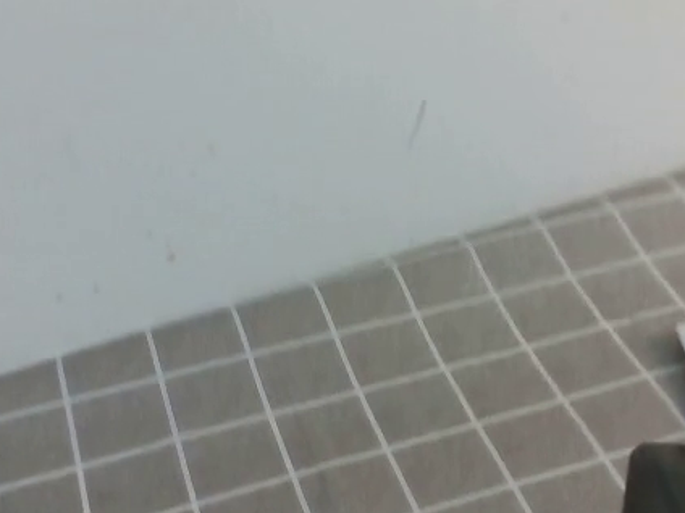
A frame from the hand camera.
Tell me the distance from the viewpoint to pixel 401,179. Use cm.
58.2

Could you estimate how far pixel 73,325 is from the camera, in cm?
54.5

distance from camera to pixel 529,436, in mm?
545

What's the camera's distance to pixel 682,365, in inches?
23.4

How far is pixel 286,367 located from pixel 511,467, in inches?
5.5

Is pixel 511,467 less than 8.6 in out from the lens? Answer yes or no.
No

